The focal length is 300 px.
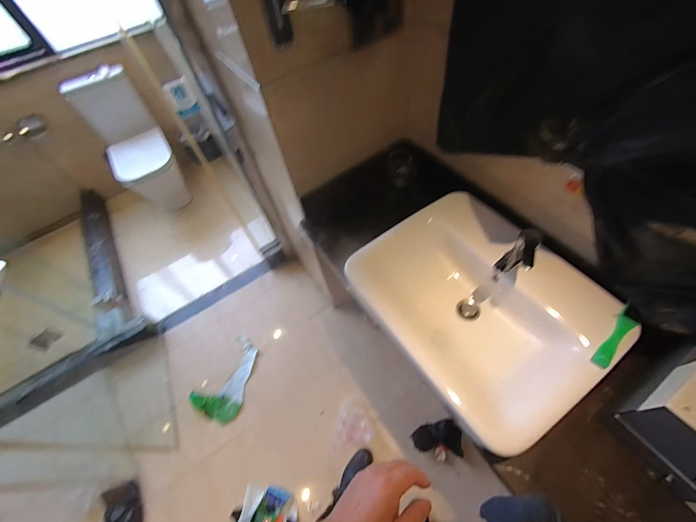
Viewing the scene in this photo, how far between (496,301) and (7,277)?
7.658 ft

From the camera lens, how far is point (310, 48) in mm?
697

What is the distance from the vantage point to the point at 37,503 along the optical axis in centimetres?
128.9

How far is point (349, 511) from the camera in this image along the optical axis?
36.6 centimetres

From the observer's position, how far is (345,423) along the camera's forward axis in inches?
51.38

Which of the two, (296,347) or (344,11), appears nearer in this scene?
(344,11)

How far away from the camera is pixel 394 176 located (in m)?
1.085

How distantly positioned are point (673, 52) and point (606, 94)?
0.250 ft

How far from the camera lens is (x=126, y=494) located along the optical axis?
1312 millimetres

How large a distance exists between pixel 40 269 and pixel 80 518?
1.328 m

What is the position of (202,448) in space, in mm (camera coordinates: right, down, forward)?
(-670, 861, 1366)

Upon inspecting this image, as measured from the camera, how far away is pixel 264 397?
147.6cm

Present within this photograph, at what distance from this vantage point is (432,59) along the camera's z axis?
88.6 cm

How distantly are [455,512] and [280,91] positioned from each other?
153.5 centimetres

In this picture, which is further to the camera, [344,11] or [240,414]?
[240,414]

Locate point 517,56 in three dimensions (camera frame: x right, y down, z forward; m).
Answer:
(0.314, -0.379, 0.550)

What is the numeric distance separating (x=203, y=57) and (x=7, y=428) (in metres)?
2.071

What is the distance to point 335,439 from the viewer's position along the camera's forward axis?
4.199 feet

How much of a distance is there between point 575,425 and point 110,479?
183.2cm

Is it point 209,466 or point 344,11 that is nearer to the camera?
point 344,11

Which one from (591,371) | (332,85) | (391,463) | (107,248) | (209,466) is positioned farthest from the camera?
(107,248)

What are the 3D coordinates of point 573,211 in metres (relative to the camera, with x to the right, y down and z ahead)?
(0.520, -0.115, 0.686)

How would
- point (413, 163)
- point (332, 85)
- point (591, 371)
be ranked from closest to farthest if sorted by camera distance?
point (591, 371)
point (332, 85)
point (413, 163)
